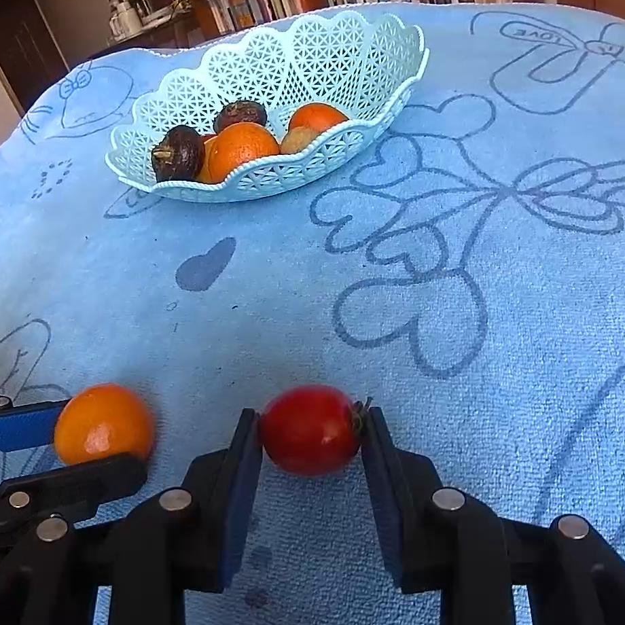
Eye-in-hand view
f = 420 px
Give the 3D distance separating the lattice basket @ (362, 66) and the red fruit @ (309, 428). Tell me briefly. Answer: My estimate is 0.272 m.
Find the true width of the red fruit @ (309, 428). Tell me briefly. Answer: 0.028 m or so.
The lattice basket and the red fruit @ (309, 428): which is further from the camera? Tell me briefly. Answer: The lattice basket is more distant.
